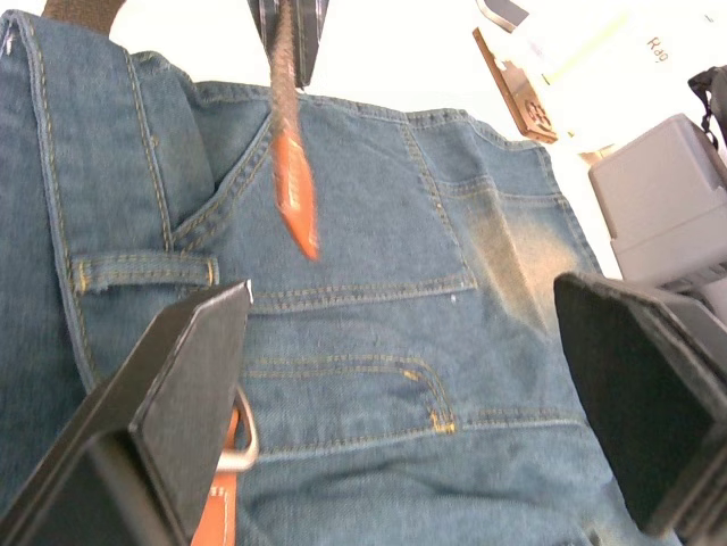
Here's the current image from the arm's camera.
Input: Which is nearer in depth, the spot at pixel (x=636, y=294) or the spot at pixel (x=319, y=433)?
Output: The spot at pixel (x=636, y=294)
Input: Tell me the distance between the camera and the spot at pixel (x=524, y=304).
Output: 12 inches
Input: The spot at pixel (x=593, y=474) and the spot at pixel (x=458, y=444): which is further from the camera?
Output: The spot at pixel (x=593, y=474)
Input: Find the depth of the spot at pixel (x=168, y=341).
Output: 3 inches
Input: Can you estimate how far the spot at pixel (x=524, y=304) is from the spot at pixel (x=168, y=341)?
Output: 11 inches
Input: Tell me the distance between the camera and the spot at pixel (x=385, y=273).
Output: 9 inches
Input: Measure how far the spot at pixel (x=458, y=444) and the spot at pixel (x=385, y=273) are from each other.
Output: 3 inches
Input: Say how far the spot at pixel (x=636, y=294) is from the spot at pixel (x=593, y=474).
Output: 9 inches
